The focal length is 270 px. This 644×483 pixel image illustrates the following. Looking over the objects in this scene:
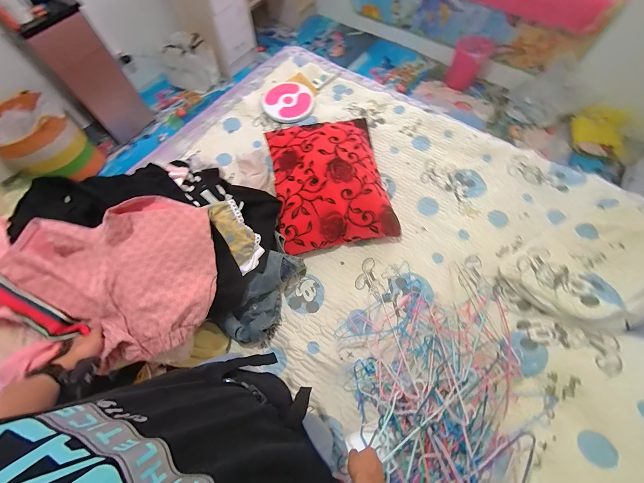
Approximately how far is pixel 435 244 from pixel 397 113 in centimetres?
68.2

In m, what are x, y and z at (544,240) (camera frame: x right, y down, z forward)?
(0.849, -0.002, 1.037)

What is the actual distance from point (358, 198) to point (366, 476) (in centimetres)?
77.3

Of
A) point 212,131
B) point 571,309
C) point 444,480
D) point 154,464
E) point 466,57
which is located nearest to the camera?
point 154,464

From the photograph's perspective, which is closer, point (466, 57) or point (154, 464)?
point (154, 464)

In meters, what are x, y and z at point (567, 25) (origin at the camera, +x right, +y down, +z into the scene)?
(1.405, -1.237, 1.552)

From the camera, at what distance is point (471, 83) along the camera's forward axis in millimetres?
2039

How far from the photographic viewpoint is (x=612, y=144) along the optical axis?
1650 millimetres

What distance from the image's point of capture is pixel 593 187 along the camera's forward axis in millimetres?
1127

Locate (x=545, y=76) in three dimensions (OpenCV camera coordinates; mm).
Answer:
(1460, -1077, 1772)

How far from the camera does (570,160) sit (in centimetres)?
179.1

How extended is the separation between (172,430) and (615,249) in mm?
1359

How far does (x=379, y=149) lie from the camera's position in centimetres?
124.0

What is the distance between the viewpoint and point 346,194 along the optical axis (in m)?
1.00

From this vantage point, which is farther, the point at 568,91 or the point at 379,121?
the point at 568,91

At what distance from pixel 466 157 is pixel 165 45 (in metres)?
1.99

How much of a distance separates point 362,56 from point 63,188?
2085 millimetres

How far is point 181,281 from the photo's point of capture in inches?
28.69

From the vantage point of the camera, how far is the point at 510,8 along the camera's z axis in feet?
5.34

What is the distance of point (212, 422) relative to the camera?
0.29m

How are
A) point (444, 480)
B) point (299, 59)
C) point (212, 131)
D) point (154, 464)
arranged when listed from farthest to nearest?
point (299, 59) → point (212, 131) → point (444, 480) → point (154, 464)

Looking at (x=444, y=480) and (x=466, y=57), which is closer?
(x=444, y=480)

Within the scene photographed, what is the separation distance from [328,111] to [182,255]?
980 millimetres
